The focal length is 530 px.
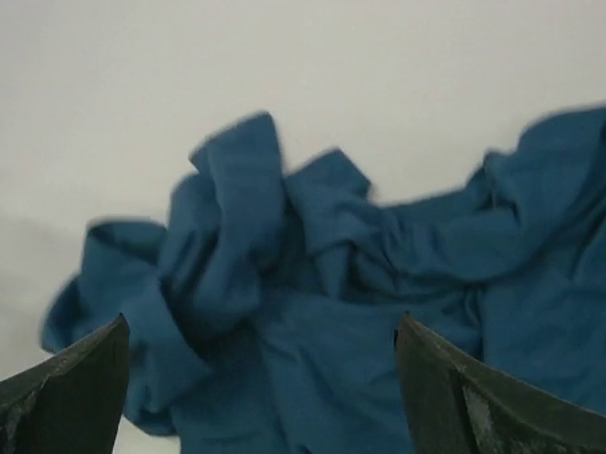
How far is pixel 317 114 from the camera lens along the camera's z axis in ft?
1.40

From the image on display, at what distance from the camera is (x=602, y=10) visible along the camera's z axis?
38.6cm

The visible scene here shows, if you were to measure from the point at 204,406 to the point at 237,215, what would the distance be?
5.12 inches

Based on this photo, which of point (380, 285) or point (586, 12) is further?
point (586, 12)

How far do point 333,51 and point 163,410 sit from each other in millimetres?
309

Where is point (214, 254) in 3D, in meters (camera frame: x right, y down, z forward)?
(-0.056, 0.017, 0.328)

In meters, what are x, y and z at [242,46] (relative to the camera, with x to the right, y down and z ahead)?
(-0.054, -0.159, 0.476)

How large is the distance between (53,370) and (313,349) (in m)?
0.23

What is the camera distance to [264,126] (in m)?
0.43

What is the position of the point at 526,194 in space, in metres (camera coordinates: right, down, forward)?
(0.122, -0.018, 0.294)

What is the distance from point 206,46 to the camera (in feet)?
1.61

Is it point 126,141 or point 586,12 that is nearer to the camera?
point 586,12

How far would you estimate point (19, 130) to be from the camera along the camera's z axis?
0.53 meters

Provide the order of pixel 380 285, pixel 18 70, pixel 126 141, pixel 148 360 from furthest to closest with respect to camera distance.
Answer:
pixel 18 70, pixel 126 141, pixel 380 285, pixel 148 360

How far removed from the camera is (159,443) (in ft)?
1.23

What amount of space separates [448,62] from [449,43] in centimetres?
1.7

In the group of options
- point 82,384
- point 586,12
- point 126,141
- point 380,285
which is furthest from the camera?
point 126,141

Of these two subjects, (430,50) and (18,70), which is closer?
(430,50)

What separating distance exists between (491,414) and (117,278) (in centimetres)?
32.0

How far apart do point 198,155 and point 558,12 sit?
0.29 metres

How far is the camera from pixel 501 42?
401 millimetres

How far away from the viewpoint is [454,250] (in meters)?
0.32

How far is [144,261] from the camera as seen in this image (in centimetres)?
37.0
